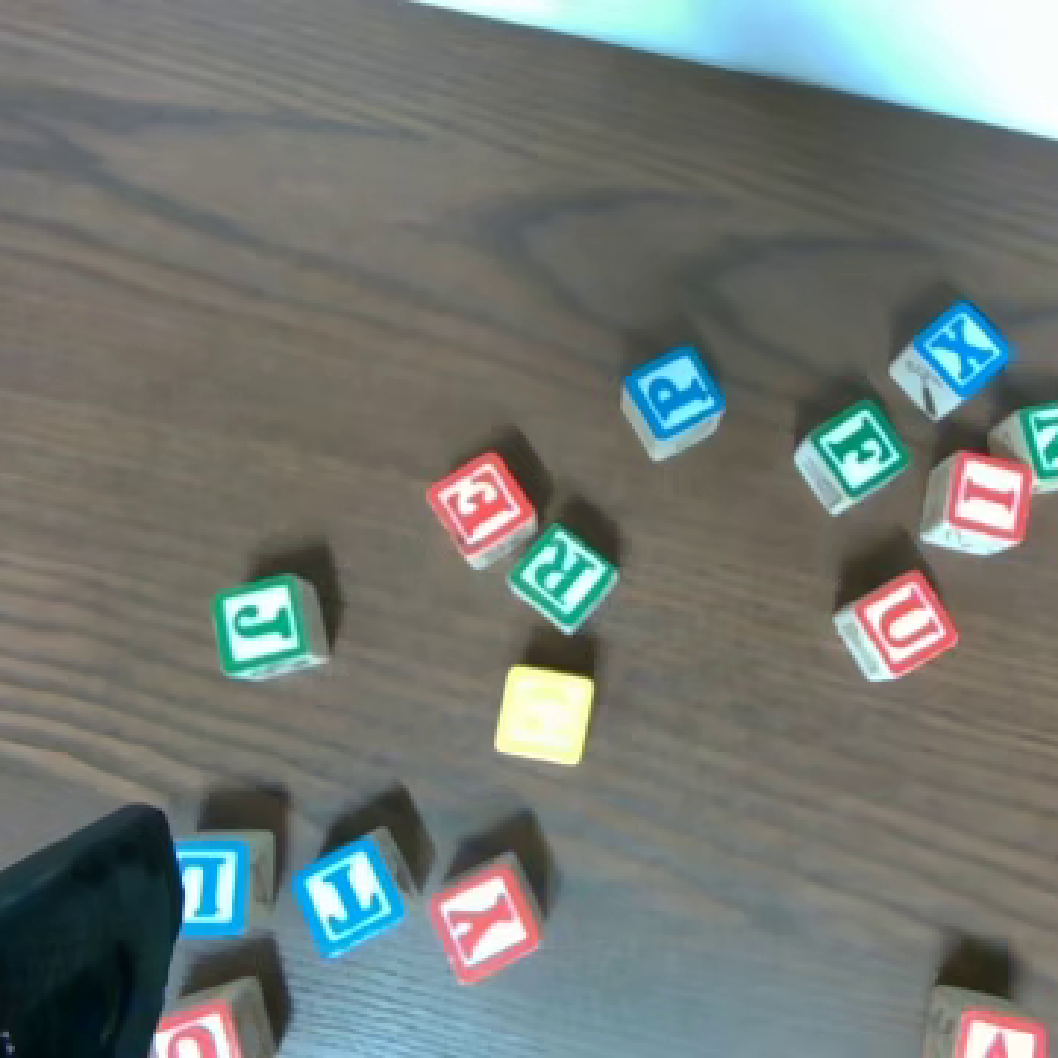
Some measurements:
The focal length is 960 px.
1. If you scatter-plot the objects' pixel coordinates on matplotlib's default y-up axes without inverting them, which of the blue block at (348, 883) or the green-edged block at (562, 577) is plotted lower?
The green-edged block.
2. Suppose the robot picks up the yellow block at (545, 718), then the blue block at (348, 883). Which way does its hand move between the picks, left or right?
Left.
3. If the blue block at (348, 883) swapped spots with whatever lies at the centre of the frame, would the blue block at (348, 883) head right or left?
Right.
4. If paint floods the photo upward from the bottom, does the green-edged block at (562, 577) stay clear of it longer than the blue block at (348, 883)?
Yes.
